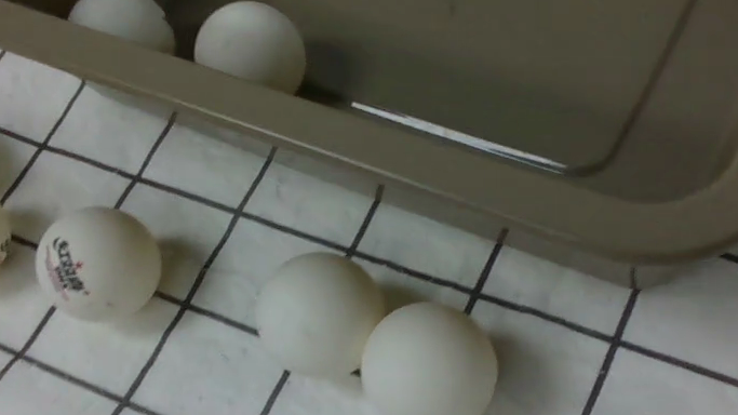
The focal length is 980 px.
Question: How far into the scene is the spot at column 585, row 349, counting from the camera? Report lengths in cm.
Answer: The camera's distance to the spot at column 585, row 349 comes out to 29.7 centimeters.

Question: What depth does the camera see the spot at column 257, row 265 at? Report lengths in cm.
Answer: The camera is separated from the spot at column 257, row 265 by 34.5 centimeters.

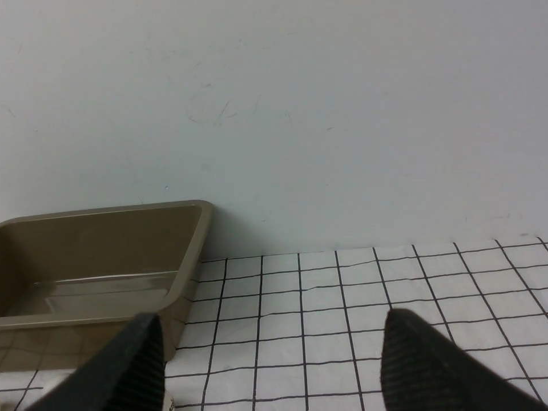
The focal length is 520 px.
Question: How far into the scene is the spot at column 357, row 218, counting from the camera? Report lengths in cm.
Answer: The camera's distance to the spot at column 357, row 218 comes out to 65.1 centimeters.

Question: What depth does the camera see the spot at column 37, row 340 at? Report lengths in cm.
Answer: The camera is separated from the spot at column 37, row 340 by 50.7 centimeters.

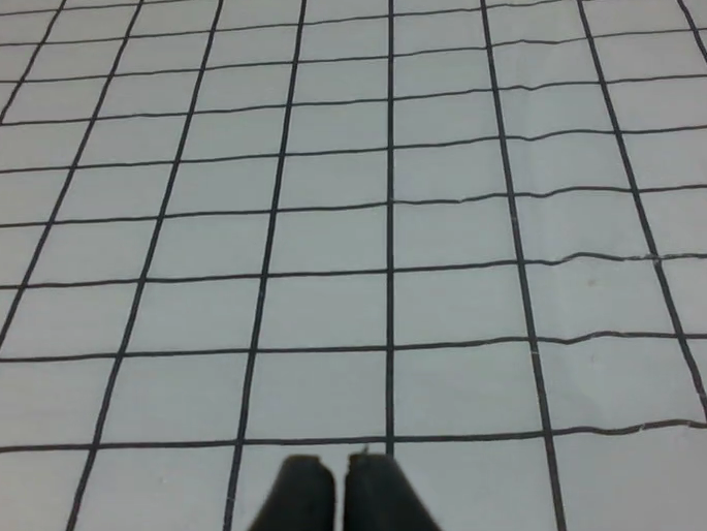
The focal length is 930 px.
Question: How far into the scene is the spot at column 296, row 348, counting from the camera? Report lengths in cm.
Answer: The camera's distance to the spot at column 296, row 348 comes out to 31.7 centimeters.

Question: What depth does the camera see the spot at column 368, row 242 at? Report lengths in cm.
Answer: The camera is separated from the spot at column 368, row 242 by 35.5 centimeters.

